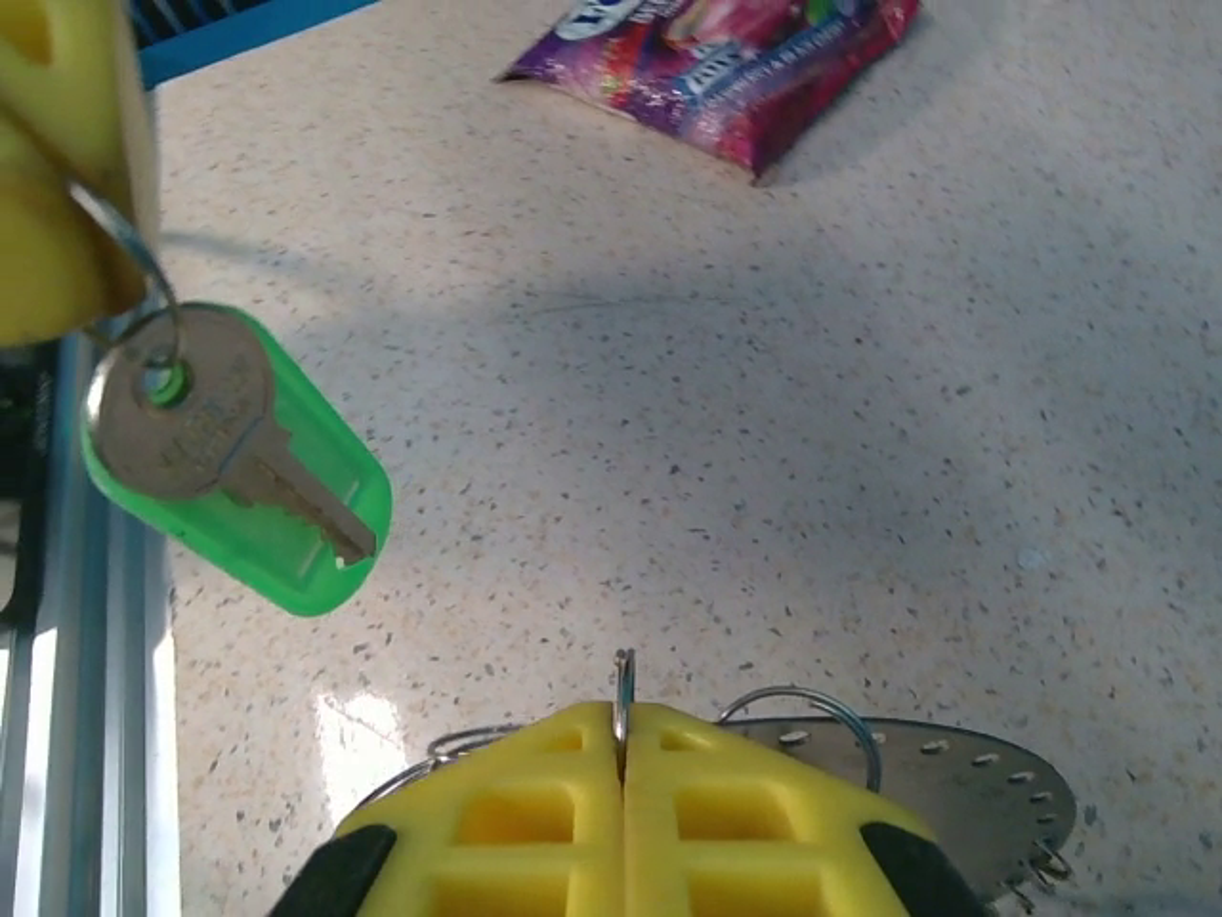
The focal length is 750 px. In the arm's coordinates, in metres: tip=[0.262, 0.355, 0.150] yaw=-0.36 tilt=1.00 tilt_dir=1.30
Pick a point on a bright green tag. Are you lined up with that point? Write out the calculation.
Bright green tag: pixel (296, 570)
Going straight down, the gripper lands at: (691, 835)
Gap right in the image ~ -0.033 m
Gap up in the image ~ 0.014 m
Image right, in the arm's axes = (cos(yaw), sin(yaw)) = (cos(-0.36), sin(-0.36)) = (0.936, -0.352)
Image up, in the arm's axes = (-sin(yaw), cos(yaw)) = (0.352, 0.936)
Move = gap right * image right + gap up * image up = -0.033 * (0.936, -0.352) + 0.014 * (0.352, 0.936) = (-0.026, 0.025) m
Target = tip + move = (0.262, 0.355) + (-0.026, 0.025) = (0.236, 0.380) m
Distance to move = sqrt((-0.026)**2 + 0.025**2) = 0.036 m
Lined up (within 0.02 m)? 0.036 >= 0.02, so no
